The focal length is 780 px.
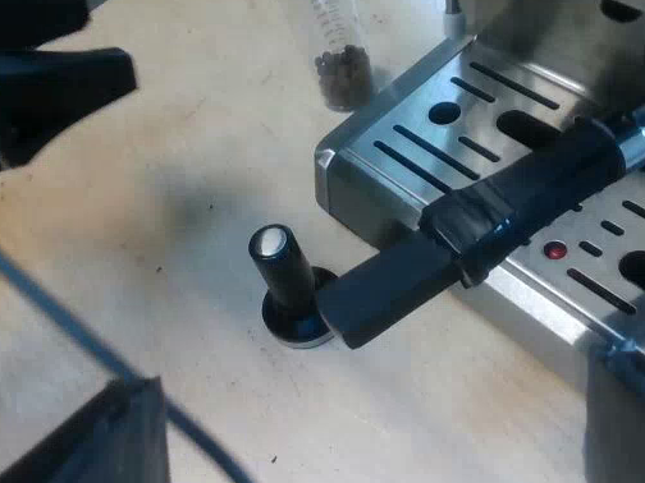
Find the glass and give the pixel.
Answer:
(324, 18)

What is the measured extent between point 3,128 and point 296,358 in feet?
0.627

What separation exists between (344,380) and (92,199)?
0.807ft

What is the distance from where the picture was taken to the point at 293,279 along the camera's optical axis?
41.6 centimetres

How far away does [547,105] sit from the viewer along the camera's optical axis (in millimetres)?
430

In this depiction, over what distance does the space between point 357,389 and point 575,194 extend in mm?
191

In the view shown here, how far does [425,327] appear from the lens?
431mm

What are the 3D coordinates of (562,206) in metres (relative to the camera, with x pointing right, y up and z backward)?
(0.084, 0.012, -0.271)

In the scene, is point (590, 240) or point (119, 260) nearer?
point (590, 240)

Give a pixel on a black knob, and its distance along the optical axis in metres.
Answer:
(286,286), 0.419 metres

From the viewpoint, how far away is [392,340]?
43.2 centimetres

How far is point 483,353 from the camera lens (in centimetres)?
41.3

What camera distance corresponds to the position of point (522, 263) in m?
0.375

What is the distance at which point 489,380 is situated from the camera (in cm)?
40.3

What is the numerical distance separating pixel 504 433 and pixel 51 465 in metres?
0.331

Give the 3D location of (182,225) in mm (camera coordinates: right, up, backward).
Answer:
(-93, 11, -526)

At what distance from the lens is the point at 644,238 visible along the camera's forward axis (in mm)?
365

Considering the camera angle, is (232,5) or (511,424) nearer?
(511,424)

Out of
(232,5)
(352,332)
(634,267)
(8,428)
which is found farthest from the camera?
(232,5)
